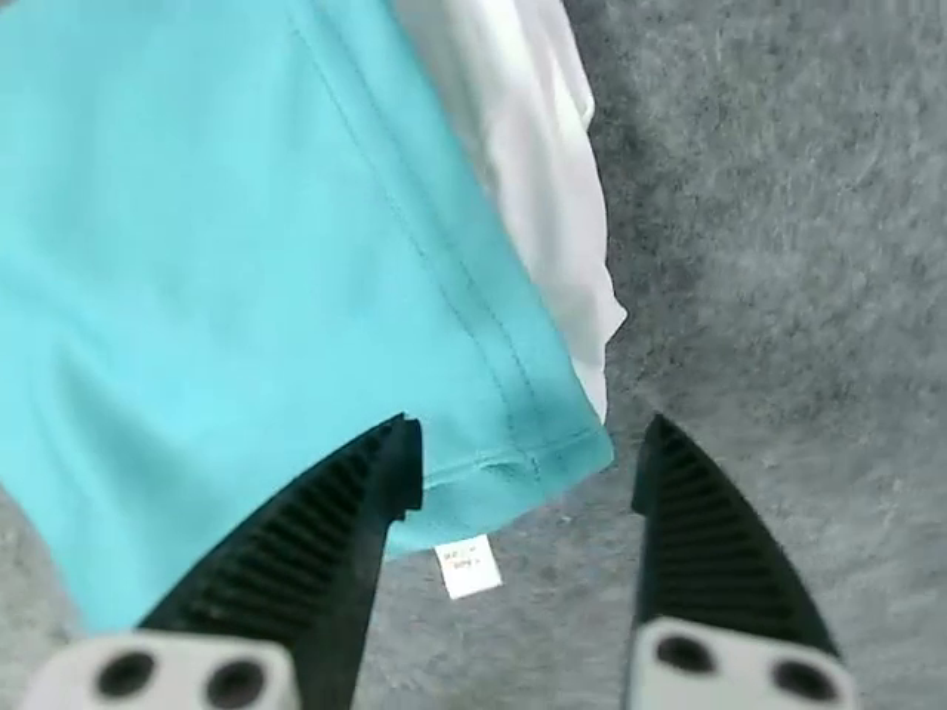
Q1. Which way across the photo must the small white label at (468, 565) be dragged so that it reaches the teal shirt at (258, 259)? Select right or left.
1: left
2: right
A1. 1

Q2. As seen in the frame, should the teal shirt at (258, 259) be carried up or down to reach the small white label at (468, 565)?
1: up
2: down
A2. 2

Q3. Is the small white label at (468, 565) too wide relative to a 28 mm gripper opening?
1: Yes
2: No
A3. 2

